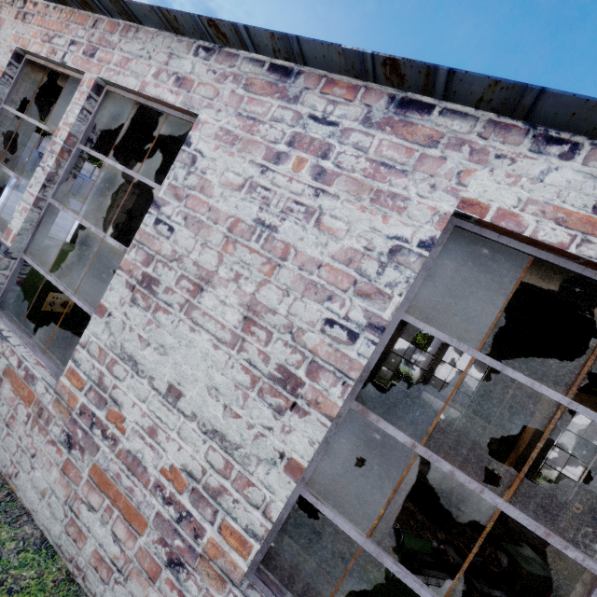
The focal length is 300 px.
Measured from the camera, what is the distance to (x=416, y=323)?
7.17 ft

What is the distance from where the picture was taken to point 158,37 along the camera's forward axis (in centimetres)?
330

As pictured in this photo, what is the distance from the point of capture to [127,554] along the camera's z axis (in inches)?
101

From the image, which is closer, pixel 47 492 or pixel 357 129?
pixel 357 129

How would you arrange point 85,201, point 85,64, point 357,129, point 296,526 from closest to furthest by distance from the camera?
point 357,129, point 85,64, point 296,526, point 85,201

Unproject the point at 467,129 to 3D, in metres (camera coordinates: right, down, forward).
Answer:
(1.21, -1.21, 2.13)

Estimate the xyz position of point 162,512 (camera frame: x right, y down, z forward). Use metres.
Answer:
(-1.14, 1.79, 2.50)

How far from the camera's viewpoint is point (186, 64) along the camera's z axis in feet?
10.2

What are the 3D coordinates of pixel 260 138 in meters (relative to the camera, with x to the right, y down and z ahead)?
(-0.34, -1.44, 2.69)

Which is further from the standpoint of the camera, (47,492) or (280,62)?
(47,492)

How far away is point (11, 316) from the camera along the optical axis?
3.87 meters

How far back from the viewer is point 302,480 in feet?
7.52

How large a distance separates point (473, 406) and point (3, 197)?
77.5 ft

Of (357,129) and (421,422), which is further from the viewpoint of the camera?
(421,422)

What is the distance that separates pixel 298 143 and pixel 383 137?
2.34ft

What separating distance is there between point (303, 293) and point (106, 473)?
97.0 inches

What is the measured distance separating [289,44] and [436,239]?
2.04 metres

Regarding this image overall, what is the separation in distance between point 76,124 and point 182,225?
7.37ft

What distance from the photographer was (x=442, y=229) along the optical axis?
210 cm

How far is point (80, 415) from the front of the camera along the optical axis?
9.61 feet

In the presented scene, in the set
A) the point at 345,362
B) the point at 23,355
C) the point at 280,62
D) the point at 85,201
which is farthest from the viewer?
the point at 85,201

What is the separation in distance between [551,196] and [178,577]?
3.90 meters

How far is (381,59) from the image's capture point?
2158 millimetres
